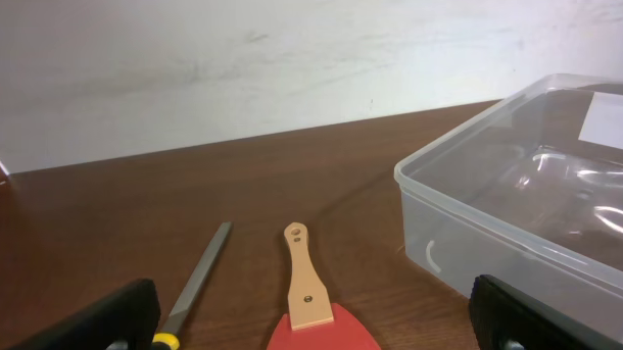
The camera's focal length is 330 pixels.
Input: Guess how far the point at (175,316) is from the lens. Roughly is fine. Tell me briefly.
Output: Depth: 30 cm.
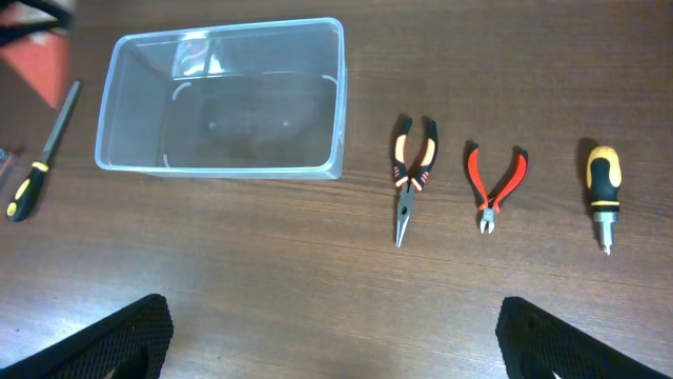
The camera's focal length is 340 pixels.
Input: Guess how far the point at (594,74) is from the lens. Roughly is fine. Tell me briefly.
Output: Depth: 42 cm.
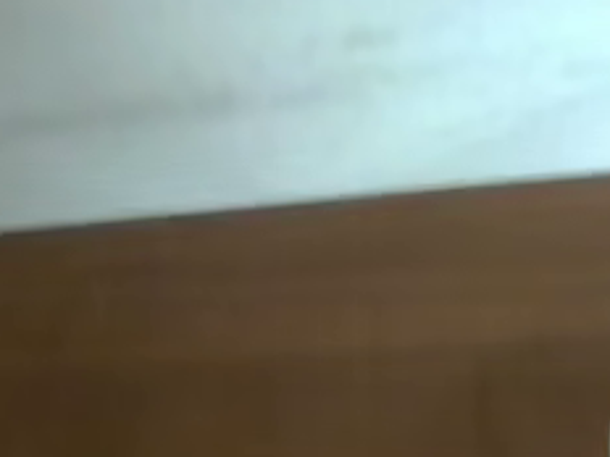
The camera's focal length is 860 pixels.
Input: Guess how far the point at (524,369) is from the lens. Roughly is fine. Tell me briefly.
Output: Depth: 63 cm.
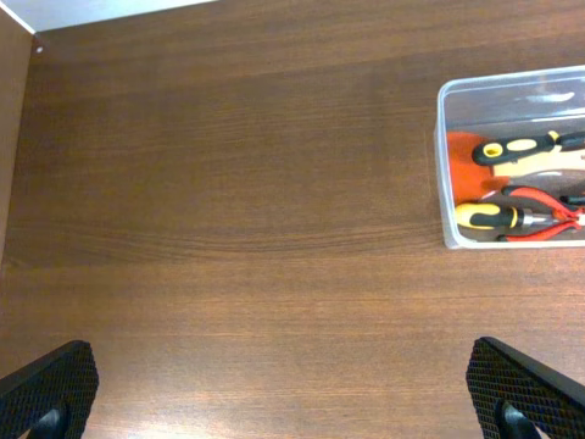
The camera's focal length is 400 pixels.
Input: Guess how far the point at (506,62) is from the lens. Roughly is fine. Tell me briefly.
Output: Depth: 53 cm.
